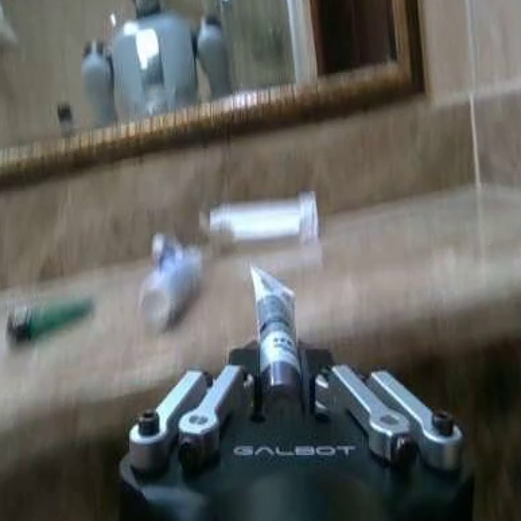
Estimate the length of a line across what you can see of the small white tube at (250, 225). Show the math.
True size ≈ 17.6 cm
Edges: (208, 232), (317, 216)
Apparent size = √((317 − 208)² + (232 − 216)²) = 110 px
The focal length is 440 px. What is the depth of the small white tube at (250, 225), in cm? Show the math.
Depth = focal length × true size ÷ apparent size = 440 × 17.6 ÷ 110 = 70.4 cm
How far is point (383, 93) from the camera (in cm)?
73.7
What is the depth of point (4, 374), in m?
0.420
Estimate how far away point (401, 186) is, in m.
0.753
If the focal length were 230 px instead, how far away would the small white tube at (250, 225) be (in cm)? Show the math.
Depth = focal length × true size ÷ apparent size = 230 × 17.6 ÷ 110 = 36.8 cm
